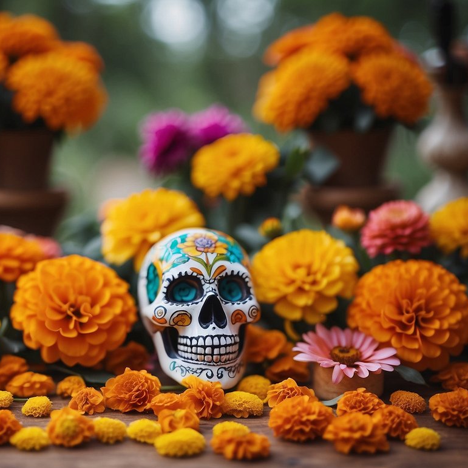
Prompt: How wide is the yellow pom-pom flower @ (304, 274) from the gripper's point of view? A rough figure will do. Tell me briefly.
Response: I'd put it at 7 centimetres.

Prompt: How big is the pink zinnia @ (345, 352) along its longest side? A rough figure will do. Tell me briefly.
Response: My estimate is 7 centimetres.

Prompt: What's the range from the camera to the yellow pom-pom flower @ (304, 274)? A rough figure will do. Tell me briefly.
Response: Somewhere near 61 centimetres.

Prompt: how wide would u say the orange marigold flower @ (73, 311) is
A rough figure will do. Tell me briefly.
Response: It's about 8 centimetres across.

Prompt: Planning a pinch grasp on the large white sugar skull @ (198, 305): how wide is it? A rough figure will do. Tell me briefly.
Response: That'd be about 8 centimetres.

